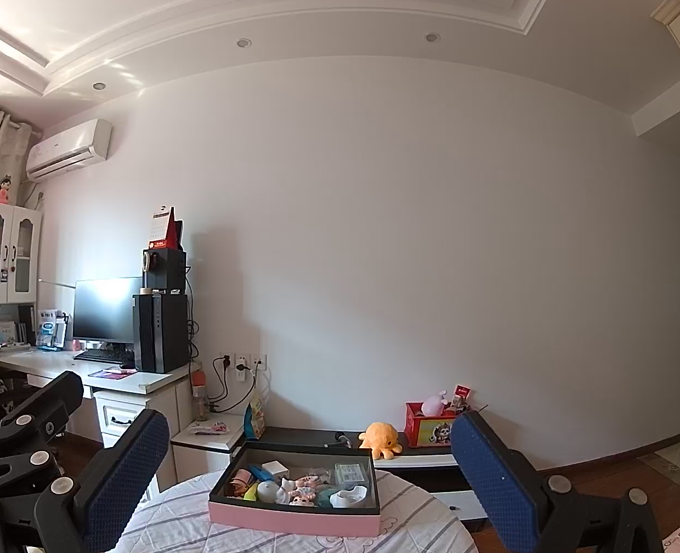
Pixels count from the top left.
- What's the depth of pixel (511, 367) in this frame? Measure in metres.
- 1.6 meters, roughly.
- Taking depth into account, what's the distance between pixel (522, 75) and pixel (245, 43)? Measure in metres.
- 1.8 meters
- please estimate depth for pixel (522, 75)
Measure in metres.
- Maybe 1.8 meters.
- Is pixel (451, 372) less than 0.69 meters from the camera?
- No.
